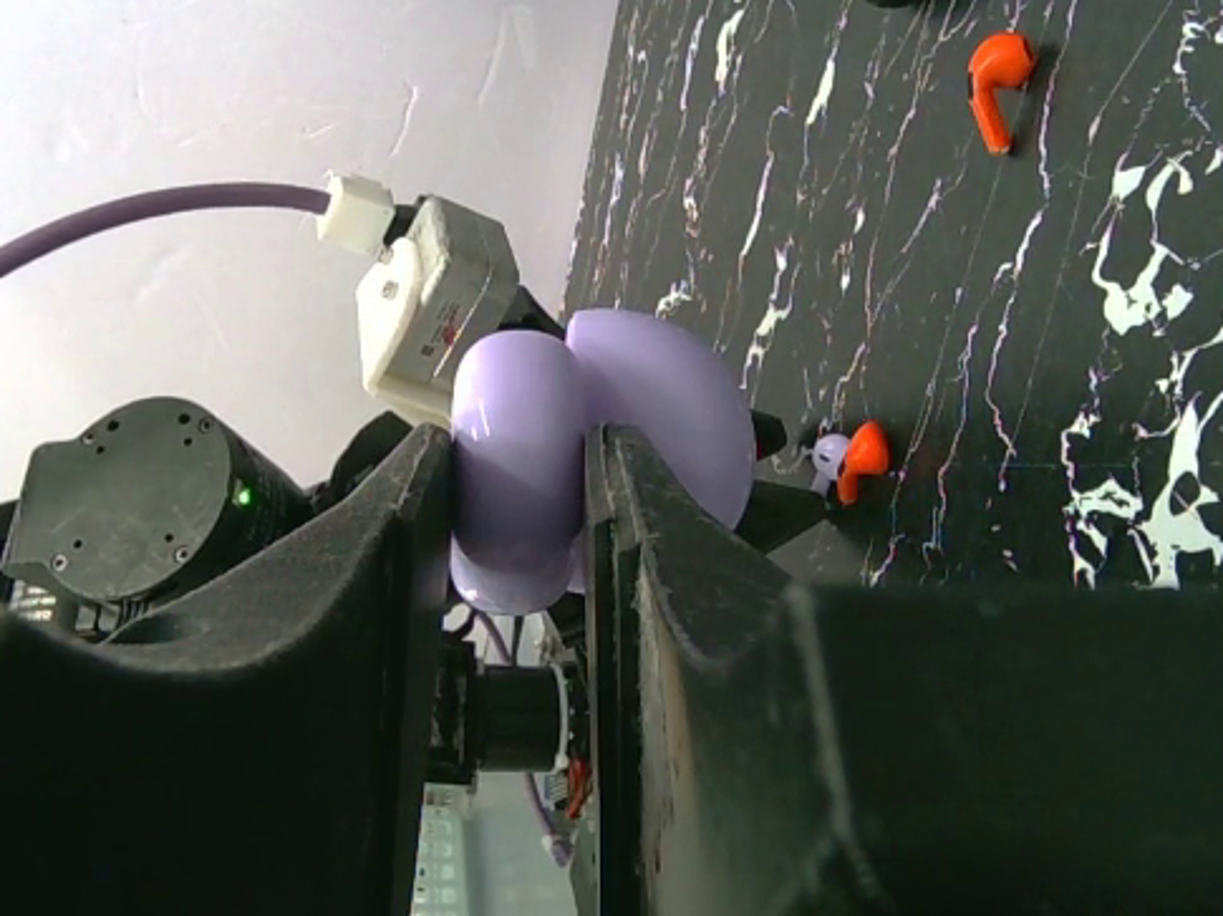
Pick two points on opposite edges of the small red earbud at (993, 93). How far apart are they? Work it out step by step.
Actual size ≈ 2.8 cm
Edge pixels: (981, 136), (1011, 32)
Apparent size = sqrt((1011 - 981)^2 + (136 - 32)^2) = 108 px
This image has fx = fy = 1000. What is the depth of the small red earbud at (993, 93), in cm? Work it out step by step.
Distance from the camera = focal length * actual size / apparent size = 1000 * 2.8 / 108 = 25.9 cm
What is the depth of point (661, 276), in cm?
56.3
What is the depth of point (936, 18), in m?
0.321
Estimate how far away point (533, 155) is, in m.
0.795
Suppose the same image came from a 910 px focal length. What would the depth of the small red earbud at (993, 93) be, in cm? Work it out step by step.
Distance from the camera = focal length * actual size / apparent size = 910 * 2.8 / 108 = 23.6 cm
